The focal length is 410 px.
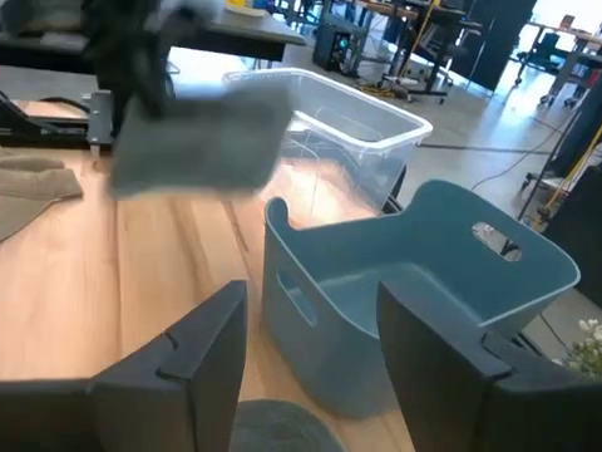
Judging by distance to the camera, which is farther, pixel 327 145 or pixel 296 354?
pixel 327 145

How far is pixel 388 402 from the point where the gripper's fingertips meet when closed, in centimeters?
25.9

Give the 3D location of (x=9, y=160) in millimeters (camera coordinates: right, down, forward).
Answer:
(-330, -74, 439)

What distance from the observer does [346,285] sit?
475 millimetres

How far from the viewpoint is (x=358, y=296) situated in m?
0.46

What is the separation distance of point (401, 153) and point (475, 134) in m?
3.92

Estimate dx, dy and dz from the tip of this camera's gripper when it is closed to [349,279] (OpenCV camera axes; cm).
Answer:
(5.2, 4.4, 37.3)

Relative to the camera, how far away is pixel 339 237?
1.476 feet

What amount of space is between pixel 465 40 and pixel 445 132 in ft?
5.29

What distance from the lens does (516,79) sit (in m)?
5.04

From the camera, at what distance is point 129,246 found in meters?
0.44

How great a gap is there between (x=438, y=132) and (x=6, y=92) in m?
3.68

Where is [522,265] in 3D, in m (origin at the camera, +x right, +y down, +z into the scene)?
(0.230, 0.041, 0.433)

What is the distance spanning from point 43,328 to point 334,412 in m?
0.26

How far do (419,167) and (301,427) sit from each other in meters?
2.98

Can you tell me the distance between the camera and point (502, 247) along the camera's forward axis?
475 mm

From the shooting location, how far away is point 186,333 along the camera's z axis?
0.234 ft

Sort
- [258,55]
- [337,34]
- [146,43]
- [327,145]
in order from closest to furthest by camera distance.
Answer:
[146,43], [327,145], [258,55], [337,34]

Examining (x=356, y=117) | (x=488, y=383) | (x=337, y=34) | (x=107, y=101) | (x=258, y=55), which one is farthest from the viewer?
(x=337, y=34)

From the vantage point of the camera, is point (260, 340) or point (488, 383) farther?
point (260, 340)

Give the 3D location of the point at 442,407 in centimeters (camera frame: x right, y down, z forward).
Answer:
(2.6, 3.3, 7.5)

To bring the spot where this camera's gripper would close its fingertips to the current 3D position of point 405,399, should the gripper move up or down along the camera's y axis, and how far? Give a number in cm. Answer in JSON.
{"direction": "down", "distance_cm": 1.9}

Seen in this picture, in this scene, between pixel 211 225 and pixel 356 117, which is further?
pixel 356 117

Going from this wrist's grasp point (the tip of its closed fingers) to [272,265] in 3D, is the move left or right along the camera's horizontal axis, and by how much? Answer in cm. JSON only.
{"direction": "left", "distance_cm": 2.9}

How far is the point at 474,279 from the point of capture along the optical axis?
1.571 feet

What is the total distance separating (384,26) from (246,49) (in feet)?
14.48

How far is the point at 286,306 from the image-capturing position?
1.114ft
